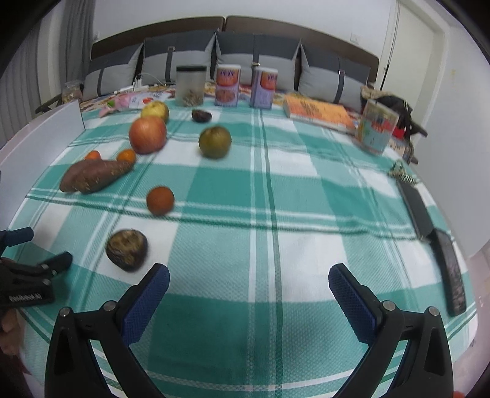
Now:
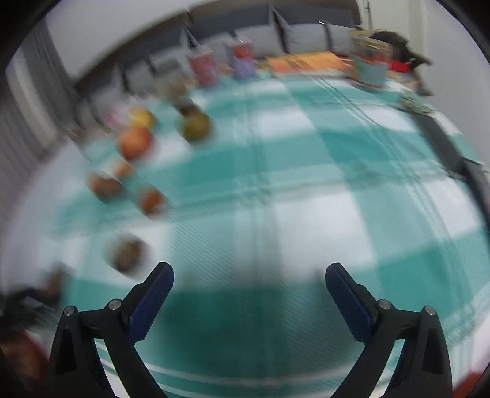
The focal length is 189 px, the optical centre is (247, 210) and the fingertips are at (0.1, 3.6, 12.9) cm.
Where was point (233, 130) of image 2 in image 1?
[246, 155]
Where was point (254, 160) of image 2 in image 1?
[264, 190]
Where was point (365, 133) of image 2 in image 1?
[358, 190]
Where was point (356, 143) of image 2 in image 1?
[349, 197]
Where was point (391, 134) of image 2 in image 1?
[378, 196]
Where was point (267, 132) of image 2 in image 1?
[277, 167]
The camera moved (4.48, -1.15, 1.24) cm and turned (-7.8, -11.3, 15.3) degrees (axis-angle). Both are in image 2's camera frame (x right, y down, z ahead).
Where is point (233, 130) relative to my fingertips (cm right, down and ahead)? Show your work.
In image 1: (246, 155)
Lens distortion: small
Corrected for the turn = (246, 155) rotated by (7.8, 11.3, -15.3) degrees = (265, 122)
Shift in x = 265 - 233 = 32 px
Pixels from centre = 265 - 247 = 18 px
Depth = (focal length * move right - pixels from centre * move ahead) / shift = (189 * 4.48 - 18 * 1.24) / 32 = (846.72 - 22.32) / 32 = 824.4 / 32 = 25.8 cm
Right of the camera ≈ -2.2 cm
Down from the camera ≈ -11.7 cm
From the fingertips = (right, down, depth) - fingertips = (-2.2, -11.7, 25.8) - (0.1, 3.6, 12.9) = (-2.3, -15.3, 12.9) cm
Between the fingers? no
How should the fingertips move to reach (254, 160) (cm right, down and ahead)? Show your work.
In image 1: (264, 190)
Lens distortion: small
Corrected for the turn = (264, 190) rotated by (7.8, 11.3, -15.3) degrees = (293, 153)
Shift in x = 293 - 254 = 39 px
Pixels from centre = 293 - 247 = 46 px
Depth = (focal length * move right - pixels from centre * move ahead) / shift = (189 * 4.48 - 46 * 1.24) / 39 = (846.72 - 57.04) / 39 = 789.68 / 39 = 20.2 cm
Right of the camera = (x - centre x) * depth / focal length = (254 - 247) * 20.2 / 189 = 0.7 cm
Down from the camera = (y - centre y) * depth / focal length = (160 - 210) * 20.2 / 189 = -5.3 cm
From the fingertips = (right, down, depth) - fingertips = (0.7, -5.3, 20.2) - (0.1, 3.6, 12.9) = (0.6, -8.9, 7.3) cm
Between the fingers? no
